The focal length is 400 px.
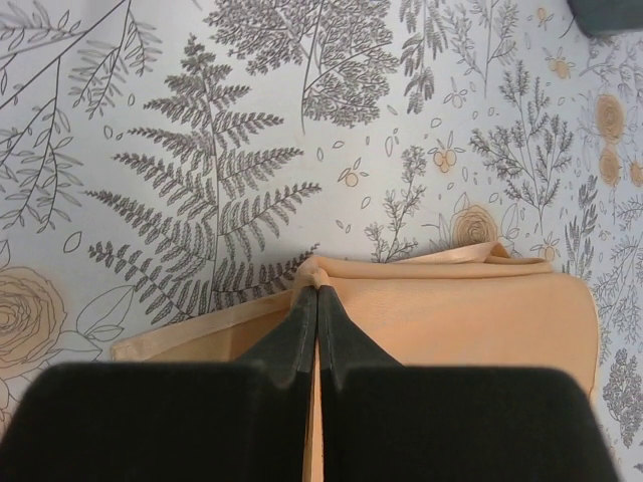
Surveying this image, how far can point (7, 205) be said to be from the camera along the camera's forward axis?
0.470 feet

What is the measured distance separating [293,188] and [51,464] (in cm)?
17.0

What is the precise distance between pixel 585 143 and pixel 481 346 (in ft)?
0.624

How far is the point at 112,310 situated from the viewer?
6.16 inches

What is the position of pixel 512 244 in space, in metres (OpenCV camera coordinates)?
(0.126, -0.001, 0.258)

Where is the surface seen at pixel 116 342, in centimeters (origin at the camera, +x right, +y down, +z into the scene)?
(-8.2, 3.9, 15.6)

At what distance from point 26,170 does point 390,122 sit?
0.171m

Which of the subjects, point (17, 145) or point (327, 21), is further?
point (327, 21)

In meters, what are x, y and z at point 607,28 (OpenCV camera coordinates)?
(0.214, -0.162, 0.292)

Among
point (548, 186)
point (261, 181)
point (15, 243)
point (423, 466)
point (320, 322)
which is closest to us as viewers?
point (423, 466)

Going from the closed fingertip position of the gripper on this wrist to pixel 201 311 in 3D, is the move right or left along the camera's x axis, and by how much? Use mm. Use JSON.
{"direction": "left", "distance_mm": 51}

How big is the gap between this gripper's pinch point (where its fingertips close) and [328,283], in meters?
0.039

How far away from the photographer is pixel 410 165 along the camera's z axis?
0.225 metres

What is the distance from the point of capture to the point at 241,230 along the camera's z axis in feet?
0.593

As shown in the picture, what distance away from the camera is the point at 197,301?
171 millimetres

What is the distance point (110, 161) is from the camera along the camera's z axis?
6.24 inches

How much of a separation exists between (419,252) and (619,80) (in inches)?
10.14

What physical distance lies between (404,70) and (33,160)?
18.8 centimetres

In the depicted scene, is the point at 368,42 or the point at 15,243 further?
the point at 368,42

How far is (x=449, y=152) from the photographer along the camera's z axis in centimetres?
23.8

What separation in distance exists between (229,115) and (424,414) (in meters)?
0.174

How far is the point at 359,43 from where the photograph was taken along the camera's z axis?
213 mm

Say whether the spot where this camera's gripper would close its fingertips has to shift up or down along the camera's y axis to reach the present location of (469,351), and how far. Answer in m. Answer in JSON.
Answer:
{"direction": "down", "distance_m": 0.041}

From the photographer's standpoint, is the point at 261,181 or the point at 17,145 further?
the point at 261,181

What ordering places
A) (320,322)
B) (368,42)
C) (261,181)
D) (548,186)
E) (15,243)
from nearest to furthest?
(320,322) → (15,243) → (261,181) → (368,42) → (548,186)

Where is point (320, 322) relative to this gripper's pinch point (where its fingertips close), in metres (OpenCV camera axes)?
(0.001, 0.002, -0.043)

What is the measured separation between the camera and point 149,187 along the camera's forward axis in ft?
0.539
